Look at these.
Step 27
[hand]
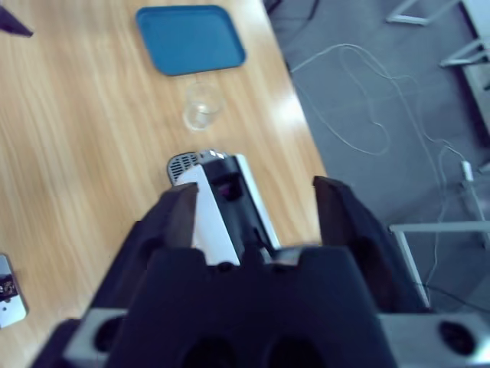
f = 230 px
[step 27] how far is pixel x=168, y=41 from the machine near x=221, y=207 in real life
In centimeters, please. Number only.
46.5
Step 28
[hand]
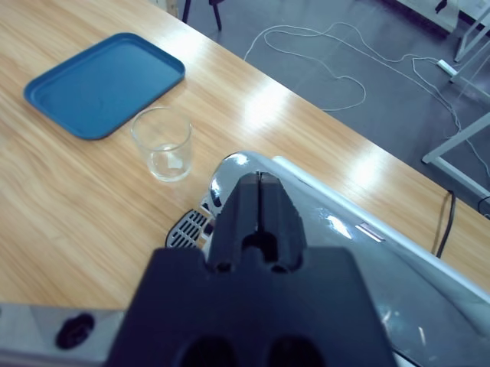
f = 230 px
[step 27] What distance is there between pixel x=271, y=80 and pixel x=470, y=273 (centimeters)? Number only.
269.8
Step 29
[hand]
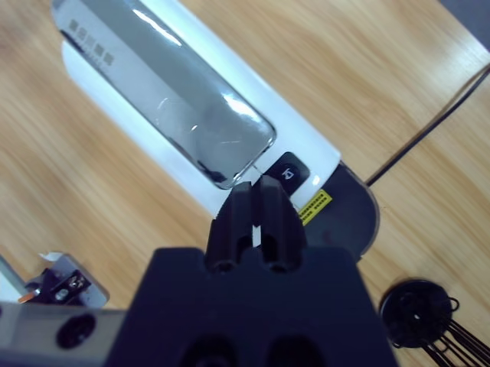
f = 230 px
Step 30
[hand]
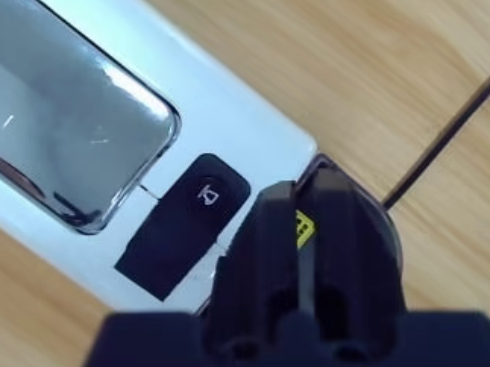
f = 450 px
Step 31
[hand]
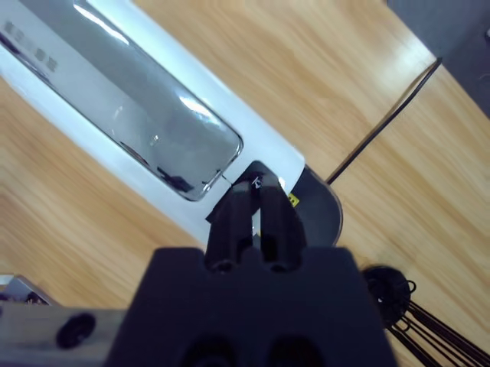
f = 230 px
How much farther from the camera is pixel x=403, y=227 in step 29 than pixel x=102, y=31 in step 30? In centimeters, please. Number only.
19.1
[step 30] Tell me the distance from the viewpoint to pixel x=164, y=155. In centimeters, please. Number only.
14.5
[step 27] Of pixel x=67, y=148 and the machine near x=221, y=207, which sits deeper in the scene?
pixel x=67, y=148
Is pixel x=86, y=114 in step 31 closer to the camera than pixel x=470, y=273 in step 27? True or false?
true
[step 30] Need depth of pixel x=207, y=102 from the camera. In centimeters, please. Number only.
15.3
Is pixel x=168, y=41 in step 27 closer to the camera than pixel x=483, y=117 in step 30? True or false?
false
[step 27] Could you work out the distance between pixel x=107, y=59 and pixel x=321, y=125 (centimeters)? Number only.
144.8
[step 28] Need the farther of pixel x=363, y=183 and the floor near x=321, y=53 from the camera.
floor near x=321, y=53
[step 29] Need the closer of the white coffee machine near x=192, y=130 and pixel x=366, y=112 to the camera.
white coffee machine near x=192, y=130
